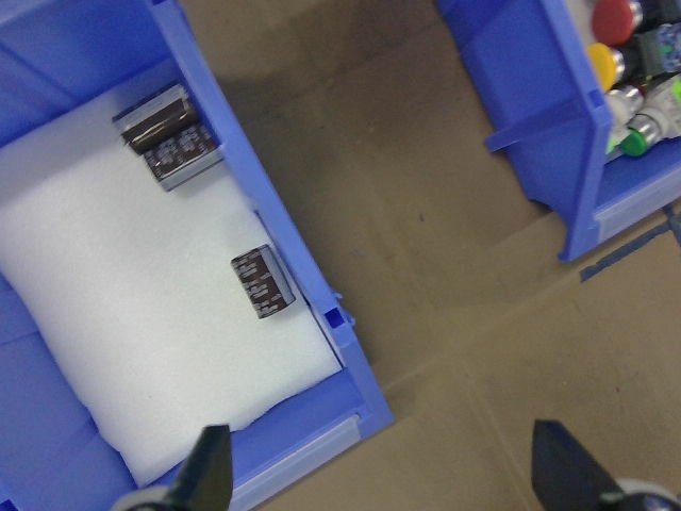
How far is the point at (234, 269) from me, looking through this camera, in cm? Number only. 34.0
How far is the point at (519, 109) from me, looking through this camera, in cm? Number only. 36.1
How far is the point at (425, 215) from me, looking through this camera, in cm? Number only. 41.3
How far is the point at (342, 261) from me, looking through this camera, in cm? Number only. 40.4
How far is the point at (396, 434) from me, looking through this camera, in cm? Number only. 41.6
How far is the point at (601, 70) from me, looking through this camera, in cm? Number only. 36.7
